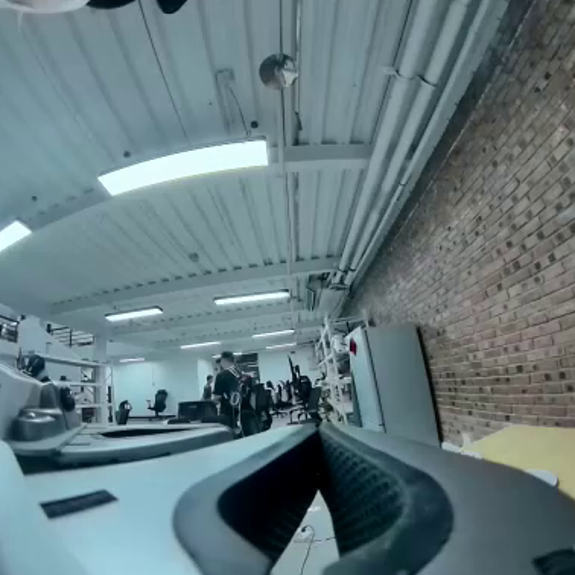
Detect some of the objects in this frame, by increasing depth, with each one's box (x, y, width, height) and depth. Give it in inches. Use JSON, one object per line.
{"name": "fluorescent ceiling light", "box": [99, 140, 170, 56], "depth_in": 49.1}
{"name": "black office chair", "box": [148, 389, 21, 29], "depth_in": 139.1}

